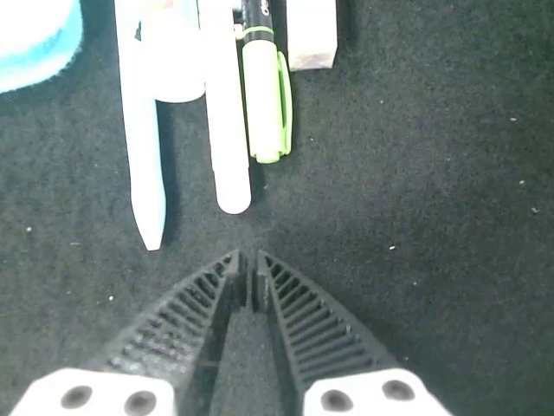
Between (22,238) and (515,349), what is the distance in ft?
0.608

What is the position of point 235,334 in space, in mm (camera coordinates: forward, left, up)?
(143, 19, -46)

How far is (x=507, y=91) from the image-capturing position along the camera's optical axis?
0.468ft

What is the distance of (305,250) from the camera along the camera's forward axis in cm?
14.3

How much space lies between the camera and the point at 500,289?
0.457 ft

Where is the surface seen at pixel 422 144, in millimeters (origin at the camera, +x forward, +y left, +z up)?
(143, -50, 23)

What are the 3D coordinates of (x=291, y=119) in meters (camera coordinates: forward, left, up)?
(0.148, -0.002, 0.034)

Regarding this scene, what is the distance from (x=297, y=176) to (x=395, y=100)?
46 millimetres

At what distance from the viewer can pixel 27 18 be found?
0.495 feet

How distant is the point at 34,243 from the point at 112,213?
3.2 cm

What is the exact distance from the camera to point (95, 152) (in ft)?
0.492

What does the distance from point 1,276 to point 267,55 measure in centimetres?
13.0

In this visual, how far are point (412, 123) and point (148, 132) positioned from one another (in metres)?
0.098

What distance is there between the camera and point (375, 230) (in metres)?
0.142

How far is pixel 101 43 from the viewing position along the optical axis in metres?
0.155

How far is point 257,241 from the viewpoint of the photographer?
0.145 m

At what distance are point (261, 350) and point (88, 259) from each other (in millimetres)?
73

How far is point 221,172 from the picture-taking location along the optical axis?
13.9 centimetres
